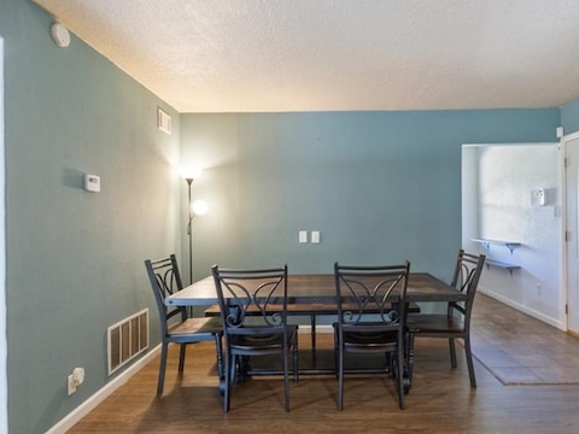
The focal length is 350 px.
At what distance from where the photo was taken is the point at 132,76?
3.07 meters

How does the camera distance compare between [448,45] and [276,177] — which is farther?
[276,177]

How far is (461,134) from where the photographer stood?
3.71 m

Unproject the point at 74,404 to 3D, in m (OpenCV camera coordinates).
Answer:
(-1.34, 1.18, 2.27)

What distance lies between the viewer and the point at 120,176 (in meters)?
2.87

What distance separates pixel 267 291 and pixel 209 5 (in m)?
1.87

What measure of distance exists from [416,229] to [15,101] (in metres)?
3.40

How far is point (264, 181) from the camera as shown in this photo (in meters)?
3.90

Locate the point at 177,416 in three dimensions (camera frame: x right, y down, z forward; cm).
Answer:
(-71, 130, 228)

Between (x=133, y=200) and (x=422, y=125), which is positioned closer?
(x=133, y=200)

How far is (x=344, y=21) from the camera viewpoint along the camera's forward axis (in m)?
2.14

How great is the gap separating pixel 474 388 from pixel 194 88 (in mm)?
3409

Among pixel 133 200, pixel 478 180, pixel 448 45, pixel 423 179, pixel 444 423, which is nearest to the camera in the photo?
pixel 444 423

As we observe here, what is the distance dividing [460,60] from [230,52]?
172 centimetres

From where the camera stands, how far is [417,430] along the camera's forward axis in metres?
1.94

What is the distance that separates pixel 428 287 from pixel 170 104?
3.09 m

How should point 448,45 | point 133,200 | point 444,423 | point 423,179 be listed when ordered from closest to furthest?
1. point 444,423
2. point 448,45
3. point 133,200
4. point 423,179

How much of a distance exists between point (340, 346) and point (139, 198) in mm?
2102

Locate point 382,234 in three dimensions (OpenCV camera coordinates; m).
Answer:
(1.05, 0.20, 3.76)

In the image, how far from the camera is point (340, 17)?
82.8 inches

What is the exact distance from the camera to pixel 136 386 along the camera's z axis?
275cm

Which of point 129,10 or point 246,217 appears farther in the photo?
point 246,217

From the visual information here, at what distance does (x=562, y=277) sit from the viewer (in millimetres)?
3531
